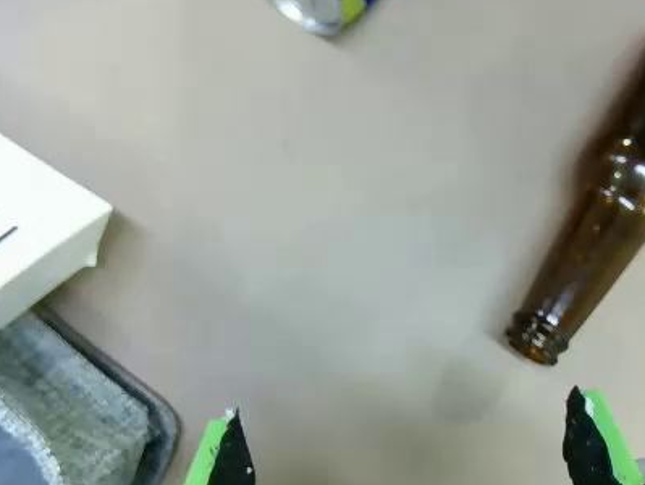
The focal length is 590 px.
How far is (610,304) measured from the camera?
254 mm

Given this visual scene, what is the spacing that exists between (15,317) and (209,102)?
0.13 meters

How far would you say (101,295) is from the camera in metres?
0.25

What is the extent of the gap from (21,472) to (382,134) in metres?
0.23

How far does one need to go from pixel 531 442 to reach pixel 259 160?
0.18m

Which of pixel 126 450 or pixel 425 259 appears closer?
pixel 126 450

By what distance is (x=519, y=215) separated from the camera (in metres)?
0.26

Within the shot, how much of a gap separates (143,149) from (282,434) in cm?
14.1

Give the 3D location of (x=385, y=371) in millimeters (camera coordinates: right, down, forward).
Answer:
(27, 55, 248)

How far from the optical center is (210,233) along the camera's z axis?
0.26m

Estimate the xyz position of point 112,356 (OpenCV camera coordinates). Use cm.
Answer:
(-9.3, 4.9, 24.7)

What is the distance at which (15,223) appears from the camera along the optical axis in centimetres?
19.4

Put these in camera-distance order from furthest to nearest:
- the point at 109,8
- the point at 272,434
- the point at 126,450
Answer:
1. the point at 109,8
2. the point at 272,434
3. the point at 126,450

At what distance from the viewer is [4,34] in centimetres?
27.2

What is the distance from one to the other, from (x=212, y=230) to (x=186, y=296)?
0.101ft

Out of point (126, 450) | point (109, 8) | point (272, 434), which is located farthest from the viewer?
point (109, 8)

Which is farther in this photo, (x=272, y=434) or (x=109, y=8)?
(x=109, y=8)

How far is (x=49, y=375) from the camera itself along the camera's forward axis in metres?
0.20

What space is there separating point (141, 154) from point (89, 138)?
2.9cm

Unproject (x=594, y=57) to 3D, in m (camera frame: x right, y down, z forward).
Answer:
(0.139, -0.099, 0.275)

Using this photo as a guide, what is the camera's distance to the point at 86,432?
18.1 cm

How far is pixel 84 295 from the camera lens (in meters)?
0.25
